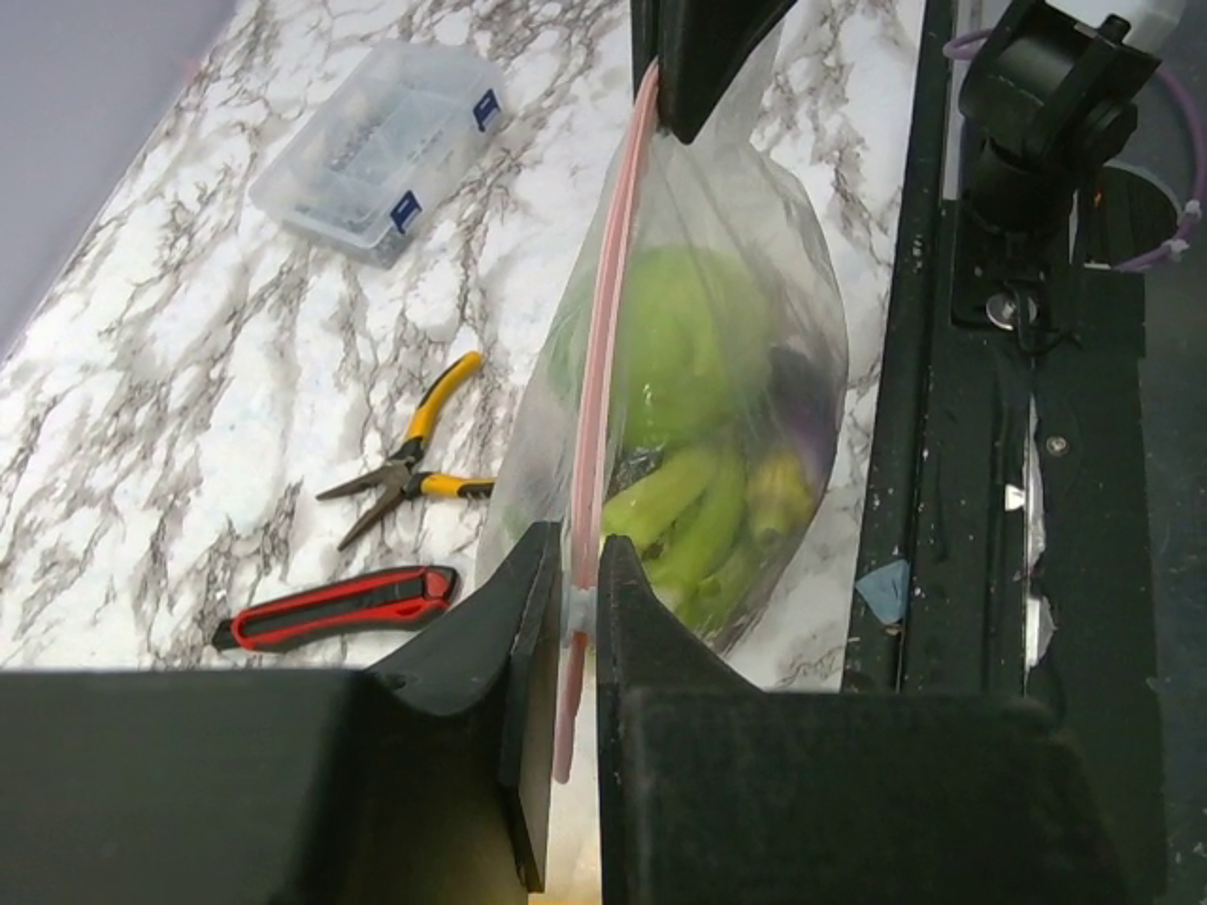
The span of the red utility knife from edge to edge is 3.2 cm.
